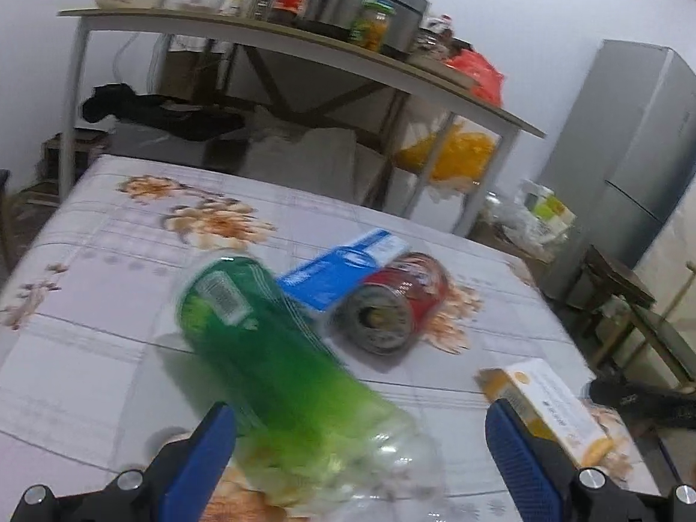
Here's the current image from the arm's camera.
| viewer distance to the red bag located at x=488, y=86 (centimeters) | 83.1 |
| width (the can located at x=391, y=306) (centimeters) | 5.8 |
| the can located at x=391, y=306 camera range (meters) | 0.270 |
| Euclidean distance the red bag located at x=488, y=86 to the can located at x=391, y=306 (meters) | 0.891 |
